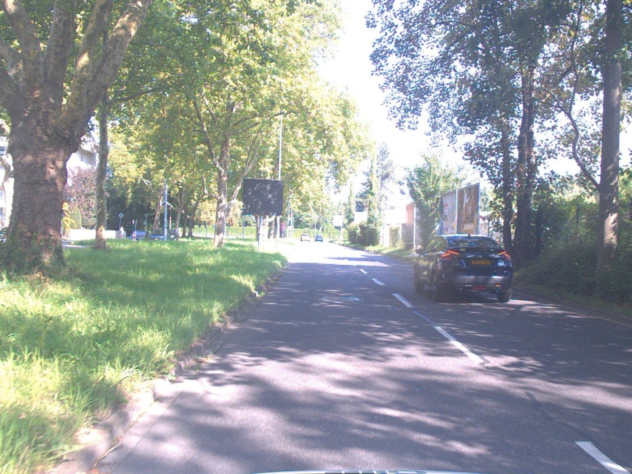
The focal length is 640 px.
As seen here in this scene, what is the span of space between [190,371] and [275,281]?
43.3 feet

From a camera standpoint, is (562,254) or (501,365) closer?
(501,365)

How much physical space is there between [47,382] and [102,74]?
9.38 m

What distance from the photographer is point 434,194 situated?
3520 centimetres

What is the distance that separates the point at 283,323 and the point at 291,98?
22942 millimetres

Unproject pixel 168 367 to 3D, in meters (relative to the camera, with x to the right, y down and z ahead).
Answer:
(-1.49, 1.26, 6.53)

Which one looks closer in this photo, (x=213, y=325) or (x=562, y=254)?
(x=213, y=325)

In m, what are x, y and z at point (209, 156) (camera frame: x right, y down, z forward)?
(-6.33, -4.58, 38.46)

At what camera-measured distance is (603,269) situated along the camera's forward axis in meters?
13.7

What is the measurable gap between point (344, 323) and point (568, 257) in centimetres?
781

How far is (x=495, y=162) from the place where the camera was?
1928 cm

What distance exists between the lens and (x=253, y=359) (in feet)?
25.2

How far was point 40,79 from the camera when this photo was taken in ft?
38.8

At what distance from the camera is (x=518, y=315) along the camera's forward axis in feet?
39.2

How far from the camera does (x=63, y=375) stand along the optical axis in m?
5.45

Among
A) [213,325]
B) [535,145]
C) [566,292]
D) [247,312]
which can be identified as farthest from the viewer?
[535,145]

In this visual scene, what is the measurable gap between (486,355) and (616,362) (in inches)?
60.4

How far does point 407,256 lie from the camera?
3891 centimetres

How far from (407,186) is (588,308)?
2497 centimetres

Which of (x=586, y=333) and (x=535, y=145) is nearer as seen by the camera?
(x=586, y=333)

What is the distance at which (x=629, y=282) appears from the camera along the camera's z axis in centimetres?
1240

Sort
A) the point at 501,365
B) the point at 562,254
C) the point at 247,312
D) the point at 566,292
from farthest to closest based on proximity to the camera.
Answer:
the point at 562,254 > the point at 566,292 > the point at 247,312 > the point at 501,365

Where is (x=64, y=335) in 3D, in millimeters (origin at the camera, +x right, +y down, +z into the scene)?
(-2627, 984, 6783)
